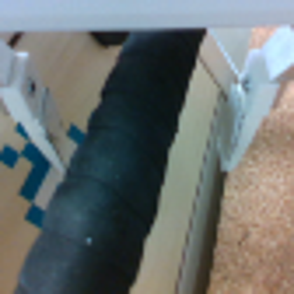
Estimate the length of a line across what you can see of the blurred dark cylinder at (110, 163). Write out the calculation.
Physical size: about 3.0 cm
Endpoints: (77, 152), (163, 181)
Size in pixels = sqrt((163 - 77)^2 + (181 - 152)^2) = 91 px
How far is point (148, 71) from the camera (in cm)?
13.3
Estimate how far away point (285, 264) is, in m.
0.222
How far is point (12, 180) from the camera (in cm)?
16.9
